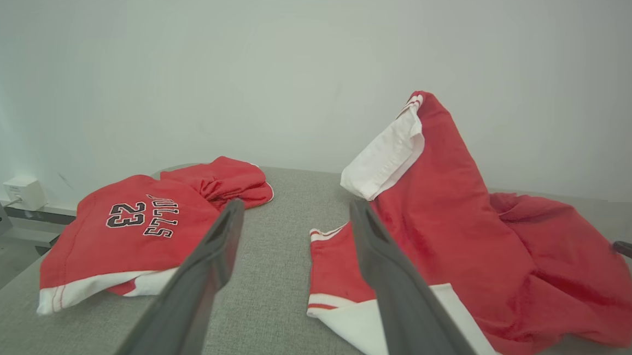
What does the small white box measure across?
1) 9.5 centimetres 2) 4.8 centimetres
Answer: 1
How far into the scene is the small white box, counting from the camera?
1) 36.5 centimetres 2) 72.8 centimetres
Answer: 2
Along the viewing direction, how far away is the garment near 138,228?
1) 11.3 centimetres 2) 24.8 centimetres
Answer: 2
